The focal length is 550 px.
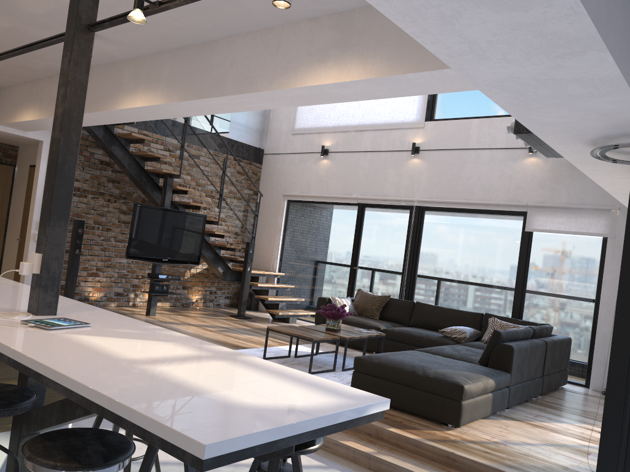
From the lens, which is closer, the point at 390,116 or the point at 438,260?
the point at 438,260

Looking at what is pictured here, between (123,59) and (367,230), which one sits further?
(367,230)

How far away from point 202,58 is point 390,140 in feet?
15.4

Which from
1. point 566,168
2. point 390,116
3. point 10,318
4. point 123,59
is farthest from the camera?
point 390,116

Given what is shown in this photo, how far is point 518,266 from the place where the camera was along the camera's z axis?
7.08 meters

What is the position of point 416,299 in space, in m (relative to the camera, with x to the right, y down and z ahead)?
(1.49, 0.81, 7.97)

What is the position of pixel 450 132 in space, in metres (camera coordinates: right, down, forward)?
(1.94, -1.60, 7.79)

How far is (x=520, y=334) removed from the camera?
5251mm

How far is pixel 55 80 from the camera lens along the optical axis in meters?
5.71

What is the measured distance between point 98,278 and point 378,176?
443cm

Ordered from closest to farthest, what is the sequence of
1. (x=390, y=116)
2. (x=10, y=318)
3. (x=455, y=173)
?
(x=10, y=318) → (x=455, y=173) → (x=390, y=116)

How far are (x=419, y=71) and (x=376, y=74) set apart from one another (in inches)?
11.2

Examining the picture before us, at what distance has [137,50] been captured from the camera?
456 cm

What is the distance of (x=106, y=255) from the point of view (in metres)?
7.88

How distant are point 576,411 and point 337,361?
7.89 ft

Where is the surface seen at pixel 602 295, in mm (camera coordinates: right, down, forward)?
(3355, 603, 6376)

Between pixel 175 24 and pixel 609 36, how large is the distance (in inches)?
115

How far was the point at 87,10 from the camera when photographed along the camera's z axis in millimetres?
2653

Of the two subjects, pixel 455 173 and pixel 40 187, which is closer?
pixel 40 187

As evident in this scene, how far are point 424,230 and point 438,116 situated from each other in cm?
168

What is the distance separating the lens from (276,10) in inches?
136

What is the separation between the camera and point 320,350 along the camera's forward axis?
21.6 ft

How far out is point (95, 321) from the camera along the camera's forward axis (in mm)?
2662
